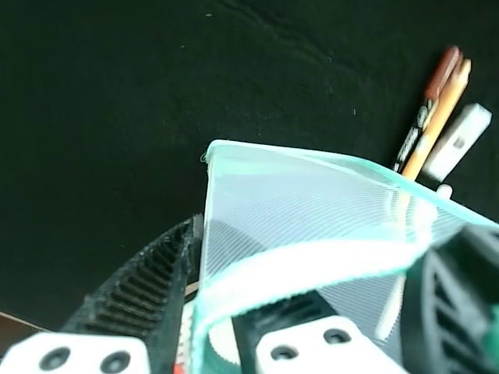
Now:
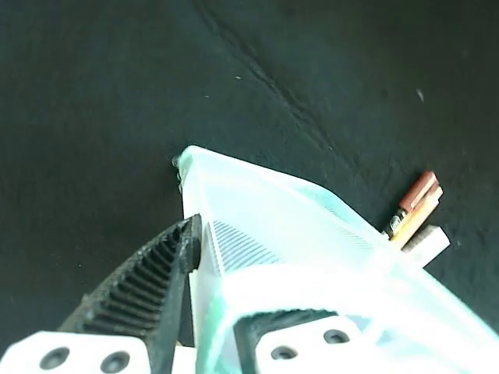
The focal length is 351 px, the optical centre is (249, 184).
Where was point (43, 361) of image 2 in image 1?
on the gripper
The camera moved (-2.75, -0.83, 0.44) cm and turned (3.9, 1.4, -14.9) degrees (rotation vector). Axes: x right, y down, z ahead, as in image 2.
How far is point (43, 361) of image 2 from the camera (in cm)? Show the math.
In image 1: it moves with the camera, so can't triangulate
Estimated depth ≈ 6.9 cm
